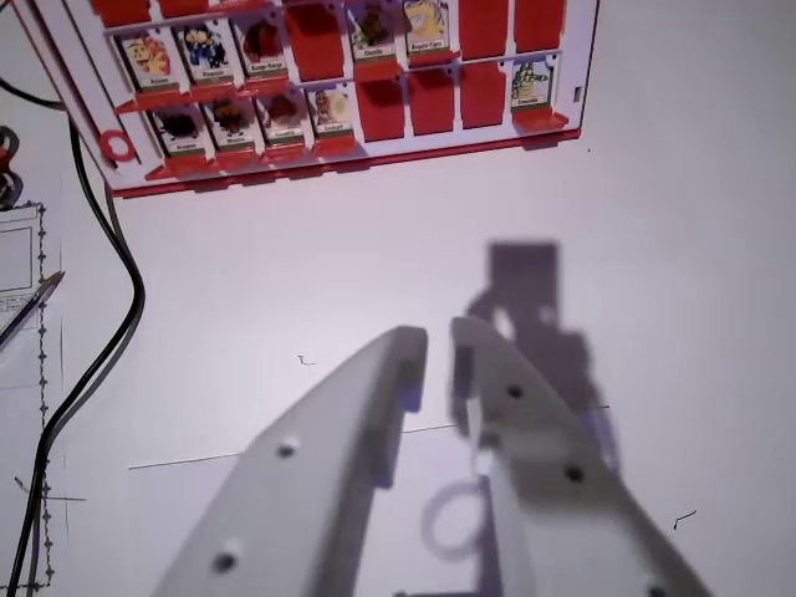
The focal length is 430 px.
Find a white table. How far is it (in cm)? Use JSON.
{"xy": [697, 249], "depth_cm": 28.1}
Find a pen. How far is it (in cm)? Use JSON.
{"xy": [30, 307], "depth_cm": 27.8}
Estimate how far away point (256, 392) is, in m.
0.269
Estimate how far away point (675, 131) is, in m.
0.292
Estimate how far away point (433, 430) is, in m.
0.263
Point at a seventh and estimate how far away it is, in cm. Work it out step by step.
Pixel: (481, 95)
Opposite edges: (460, 95), (504, 95)
Span in pixels = 504 − 460 = 44 px
Actual span ≈ 2.7 cm
Depth = focal length × actual span ÷ span in pixels = 430 × 2.7 ÷ 44 = 26.4 cm
